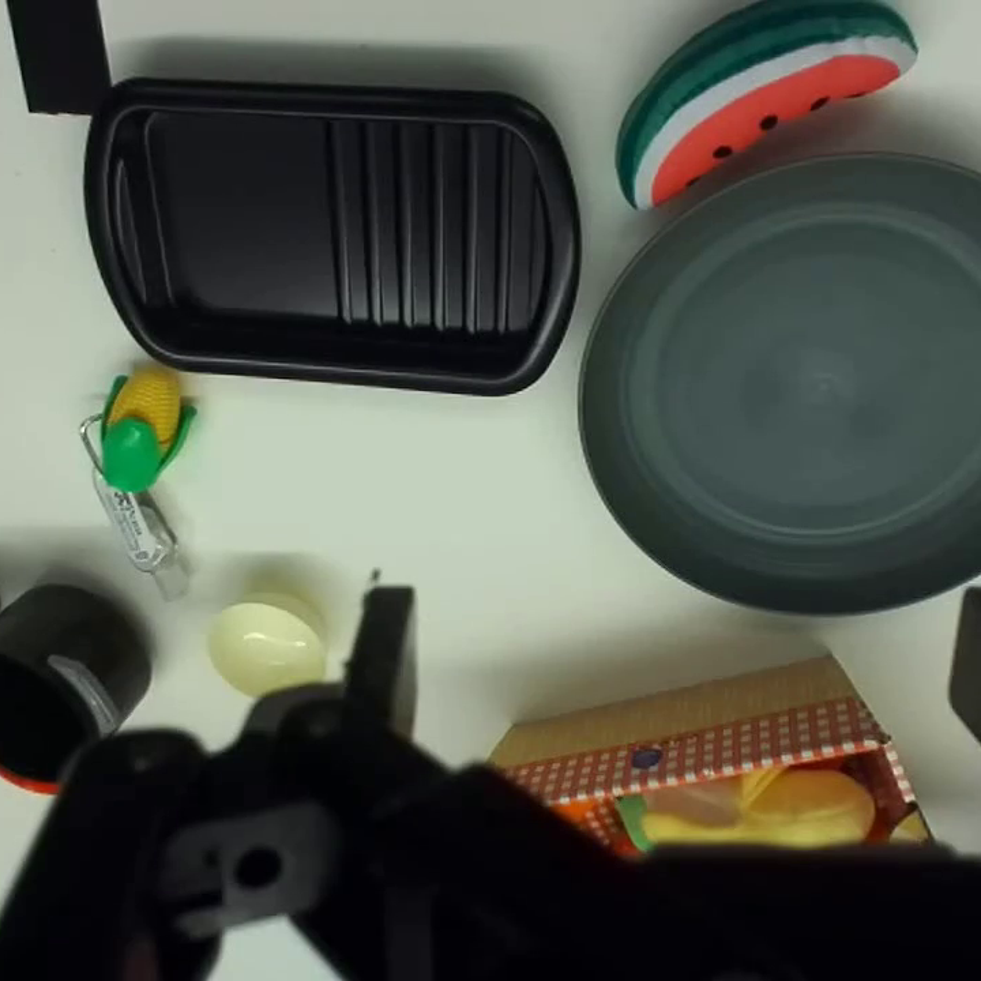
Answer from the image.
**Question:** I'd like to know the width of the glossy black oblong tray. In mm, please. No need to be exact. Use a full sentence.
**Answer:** Side to side, the width of the glossy black oblong tray is about 150 mm.

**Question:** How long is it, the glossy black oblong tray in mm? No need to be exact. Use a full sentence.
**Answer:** The span of the glossy black oblong tray along its longest direction is 256 mm.

